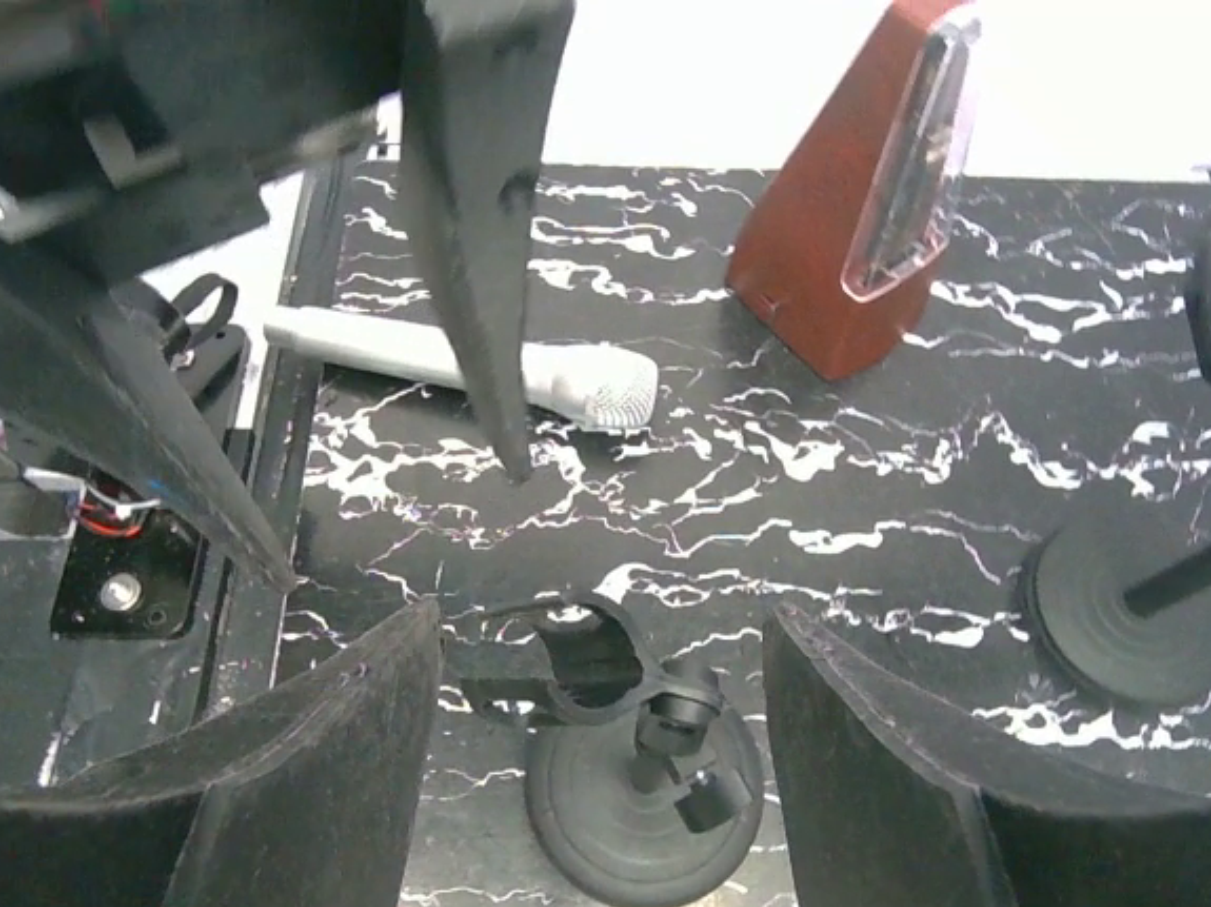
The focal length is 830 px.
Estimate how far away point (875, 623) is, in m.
0.445
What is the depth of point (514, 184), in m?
0.147
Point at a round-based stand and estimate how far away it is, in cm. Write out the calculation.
Position in the image: (1142, 661)
Opposite edges: (1083, 522), (1148, 706)
Size in the image = √((1148 − 1083)² + (706 − 522)²) = 195 px
Actual size ≈ 10.3 cm
Depth = focal length × actual size ÷ size in the image = 830 × 10.3 ÷ 195 = 43.8 cm
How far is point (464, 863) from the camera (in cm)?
38.6
